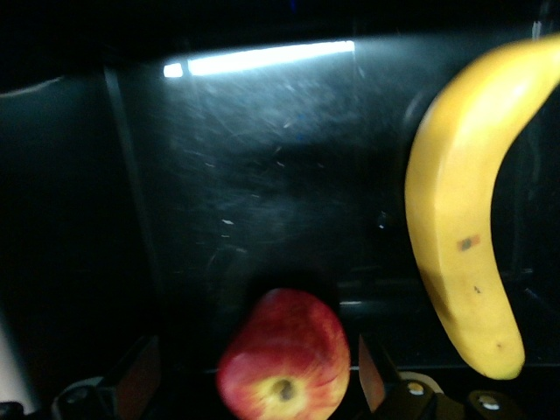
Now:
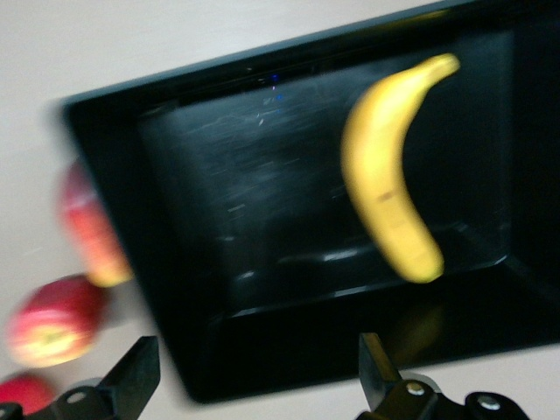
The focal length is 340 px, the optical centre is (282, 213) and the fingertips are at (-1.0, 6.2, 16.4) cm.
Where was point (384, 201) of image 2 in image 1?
[465, 249]
